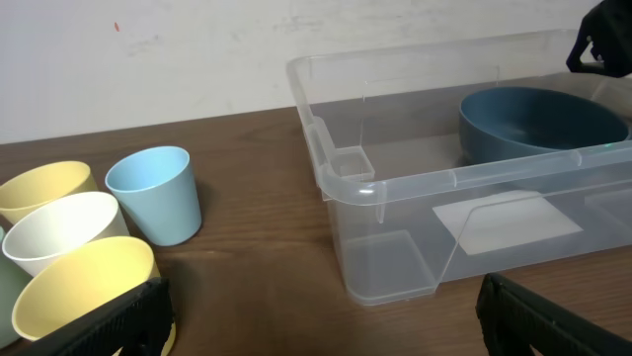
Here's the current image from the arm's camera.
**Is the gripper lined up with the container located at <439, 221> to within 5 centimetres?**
No

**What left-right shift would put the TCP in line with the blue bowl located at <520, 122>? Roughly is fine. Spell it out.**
Right: twenty-seven centimetres

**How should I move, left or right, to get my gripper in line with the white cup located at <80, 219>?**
Left

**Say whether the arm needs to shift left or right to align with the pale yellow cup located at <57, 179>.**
Left

